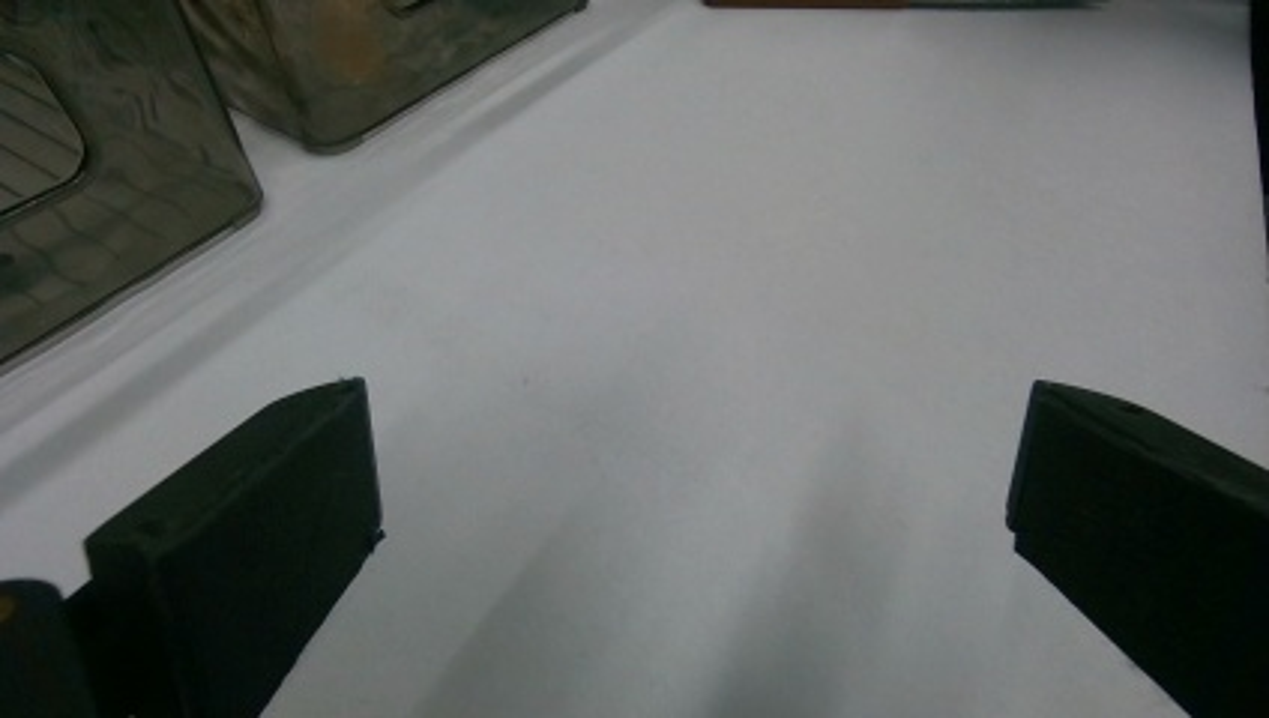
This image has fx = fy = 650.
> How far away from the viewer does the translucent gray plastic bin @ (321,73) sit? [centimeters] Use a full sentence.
In this image, the depth of the translucent gray plastic bin @ (321,73) is roughly 18.6 centimeters.
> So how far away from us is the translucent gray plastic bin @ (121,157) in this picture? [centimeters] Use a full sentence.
From where the picture was taken, the translucent gray plastic bin @ (121,157) is about 14.7 centimeters away.
